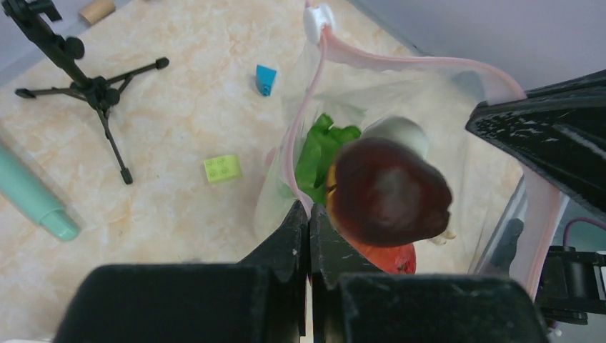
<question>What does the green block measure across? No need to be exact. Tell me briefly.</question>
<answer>I'd say 3 cm.</answer>
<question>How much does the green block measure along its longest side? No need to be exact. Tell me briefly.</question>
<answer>I make the green block about 5 cm.</answer>
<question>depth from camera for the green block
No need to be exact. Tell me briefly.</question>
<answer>Around 43 cm.</answer>
